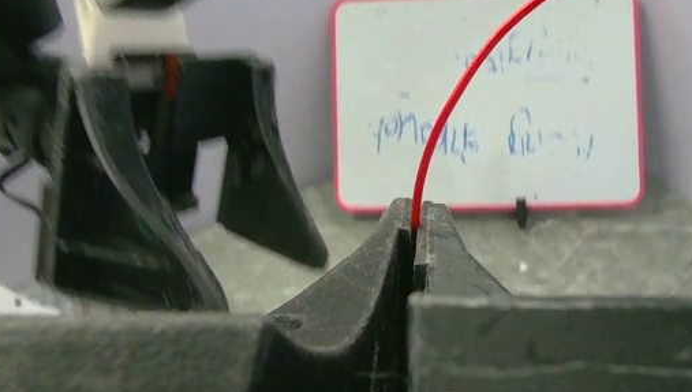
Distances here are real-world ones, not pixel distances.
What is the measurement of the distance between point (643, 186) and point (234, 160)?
0.599 m

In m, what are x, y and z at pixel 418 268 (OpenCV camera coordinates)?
(0.013, 0.012, 0.102)

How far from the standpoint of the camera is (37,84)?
1.047ft

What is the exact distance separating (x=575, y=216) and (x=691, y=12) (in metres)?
0.307

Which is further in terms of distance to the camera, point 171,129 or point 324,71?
point 324,71

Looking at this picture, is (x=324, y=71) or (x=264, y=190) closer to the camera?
(x=264, y=190)

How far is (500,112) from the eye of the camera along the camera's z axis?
0.777 m

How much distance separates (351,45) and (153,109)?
0.549 m

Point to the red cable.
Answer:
(538, 0)

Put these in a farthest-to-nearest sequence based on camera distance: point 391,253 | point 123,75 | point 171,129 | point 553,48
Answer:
point 553,48, point 171,129, point 123,75, point 391,253

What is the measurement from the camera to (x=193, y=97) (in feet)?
1.038

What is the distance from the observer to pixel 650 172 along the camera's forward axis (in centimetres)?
83.0

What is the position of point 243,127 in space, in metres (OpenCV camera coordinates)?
(-0.056, -0.039, 0.341)

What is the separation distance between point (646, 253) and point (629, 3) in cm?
33.1

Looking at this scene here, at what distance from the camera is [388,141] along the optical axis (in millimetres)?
819

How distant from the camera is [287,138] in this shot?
0.904 metres

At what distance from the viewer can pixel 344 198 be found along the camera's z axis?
0.840m

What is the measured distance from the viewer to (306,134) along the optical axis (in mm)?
913
